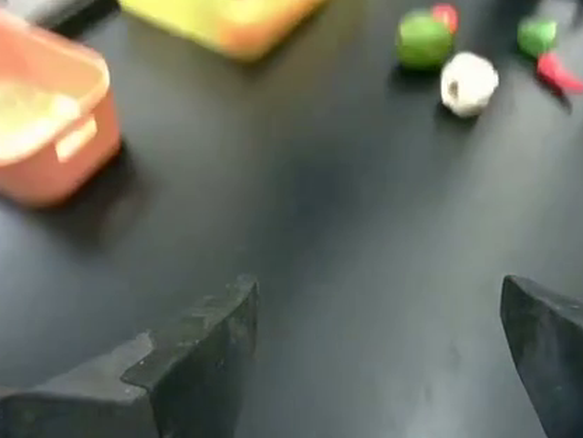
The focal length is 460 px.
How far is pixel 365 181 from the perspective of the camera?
0.34 metres

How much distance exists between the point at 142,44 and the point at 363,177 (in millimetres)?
251

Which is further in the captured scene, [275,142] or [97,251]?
[275,142]

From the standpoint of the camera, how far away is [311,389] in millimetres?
259

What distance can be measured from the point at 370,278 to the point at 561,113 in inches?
9.41

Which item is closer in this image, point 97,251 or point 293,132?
point 97,251

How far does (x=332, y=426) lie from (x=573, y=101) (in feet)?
1.13

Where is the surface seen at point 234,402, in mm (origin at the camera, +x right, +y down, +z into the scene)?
(-11, 36, 91)

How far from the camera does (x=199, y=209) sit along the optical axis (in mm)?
331

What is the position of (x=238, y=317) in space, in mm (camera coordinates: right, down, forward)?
(-10, 19, 90)

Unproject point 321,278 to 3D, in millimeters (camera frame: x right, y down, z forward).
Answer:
(20, 39, 297)

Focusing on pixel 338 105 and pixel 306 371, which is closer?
pixel 306 371

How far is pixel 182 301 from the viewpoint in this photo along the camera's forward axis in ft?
0.96

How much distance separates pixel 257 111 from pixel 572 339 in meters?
0.34

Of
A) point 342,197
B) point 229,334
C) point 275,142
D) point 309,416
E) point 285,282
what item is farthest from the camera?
point 275,142

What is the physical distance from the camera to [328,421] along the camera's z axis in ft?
0.82

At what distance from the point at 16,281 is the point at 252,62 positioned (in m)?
0.25

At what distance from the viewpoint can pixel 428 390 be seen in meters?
0.26

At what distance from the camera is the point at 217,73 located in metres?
0.41

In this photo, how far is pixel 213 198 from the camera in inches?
13.19

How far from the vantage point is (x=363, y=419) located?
9.80 inches

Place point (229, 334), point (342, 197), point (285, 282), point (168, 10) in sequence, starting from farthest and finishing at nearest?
point (168, 10)
point (342, 197)
point (285, 282)
point (229, 334)

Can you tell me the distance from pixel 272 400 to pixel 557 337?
205 mm
